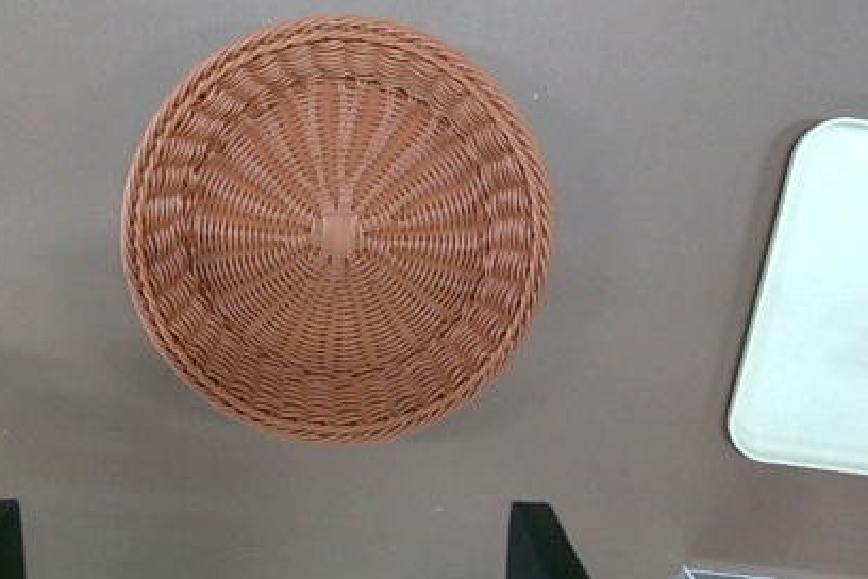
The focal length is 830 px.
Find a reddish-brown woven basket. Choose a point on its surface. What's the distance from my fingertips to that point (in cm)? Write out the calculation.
Where the fingertips would meet: at (272, 514), depth ≈ 16.3 cm
Reddish-brown woven basket: at (339, 205), depth ≈ 59.8 cm
Ahead = object depth − fingertip depth = 59.8 − 16.3 = 43.5 cm
Right of the fingertips ≈ 1.6 cm
Down from the fingertips ≈ -8.4 cm
Straight-line distance = √(ahead² + right² + down²) = √(43.5² + 1.6² + (-8.4)²) = 44.3 cm
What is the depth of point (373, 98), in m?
0.585
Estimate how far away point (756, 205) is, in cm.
60.6
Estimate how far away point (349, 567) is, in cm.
67.0
